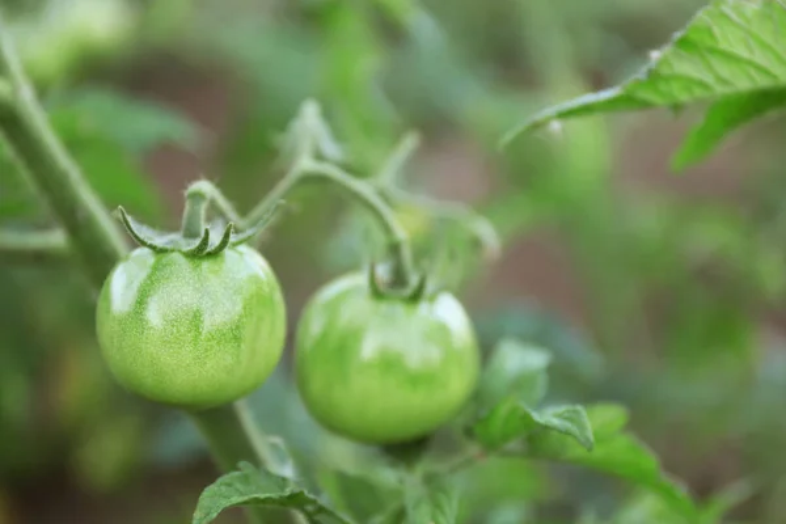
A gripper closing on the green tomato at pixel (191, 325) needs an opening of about forty-three millimetres.
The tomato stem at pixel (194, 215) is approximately five millimetres in width.
